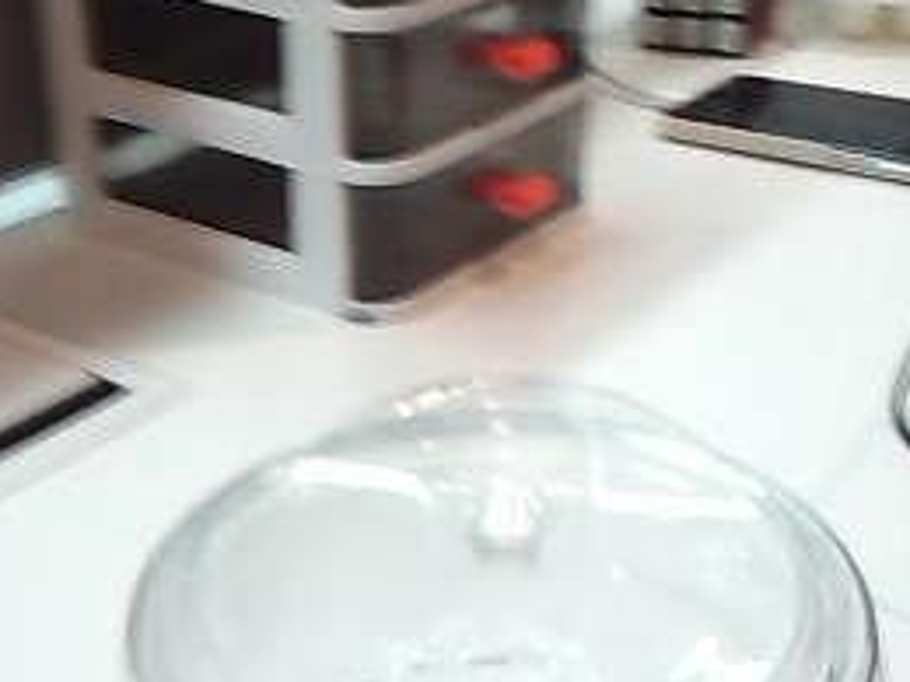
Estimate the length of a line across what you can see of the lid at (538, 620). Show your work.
True size ≈ 9.3 cm
Edges: (131, 620), (869, 620)
Size in pixels = 869 - 131 = 738 px
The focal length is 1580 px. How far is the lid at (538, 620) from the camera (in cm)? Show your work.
Depth = focal length × true size / size in pixels = 1580 × 9.3 / 738 = 19.9 cm
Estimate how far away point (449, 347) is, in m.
0.504
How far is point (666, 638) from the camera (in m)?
0.198
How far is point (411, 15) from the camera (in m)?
0.484
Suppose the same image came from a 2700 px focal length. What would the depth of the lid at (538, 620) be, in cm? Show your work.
Depth = focal length × true size / size in pixels = 2700 × 9.3 / 738 = 34.0 cm
